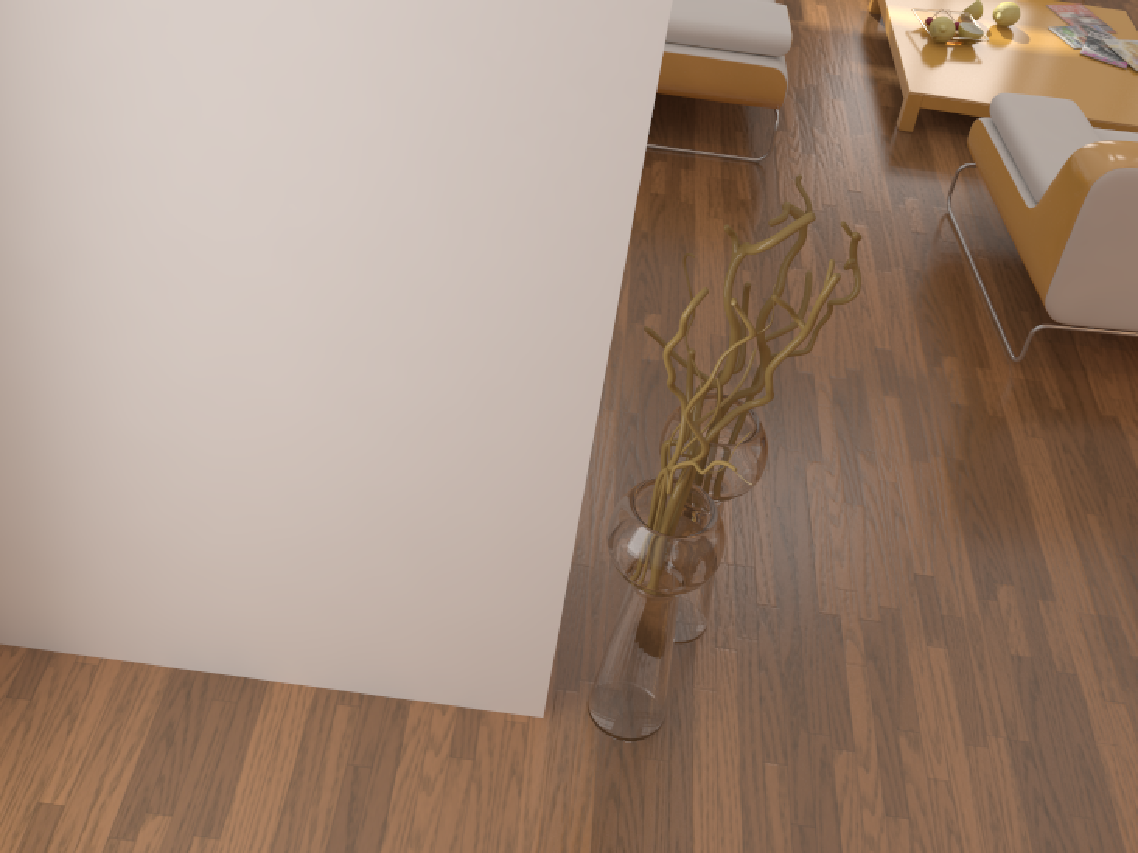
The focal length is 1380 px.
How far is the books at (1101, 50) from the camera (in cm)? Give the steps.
Edge pixels: (1080, 48), (1128, 64)
Physical size ≈ 18.7 cm
Size in pixels = √((1128 − 1080)² + (64 − 48)²) = 51 px
Distance from the camera = focal length × physical size / size in pixels = 1380 × 18.7 / 51 = 506.0 cm
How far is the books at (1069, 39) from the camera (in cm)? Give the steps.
Edge pixels: (1048, 29), (1084, 40)
Physical size ≈ 14.5 cm
Size in pixels = √((1084 − 1048)² + (40 − 29)²) = 38 px
Distance from the camera = focal length × physical size / size in pixels = 1380 × 14.5 / 38 = 526.6 cm
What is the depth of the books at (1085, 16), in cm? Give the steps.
Edge pixels: (1052, 3), (1111, 33)
Physical size ≈ 25.9 cm
Size in pixels = √((1111 − 1052)² + (33 − 3)²) = 66 px
Distance from the camera = focal length × physical size / size in pixels = 1380 × 25.9 / 66 = 541.5 cm
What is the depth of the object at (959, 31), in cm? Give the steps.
Edge pixels: (921, 28), (987, 30)
Physical size ≈ 24.0 cm
Size in pixels = √((987 − 921)² + (30 − 28)²) = 66 px
Distance from the camera = focal length × physical size / size in pixels = 1380 × 24.0 / 66 = 501.8 cm
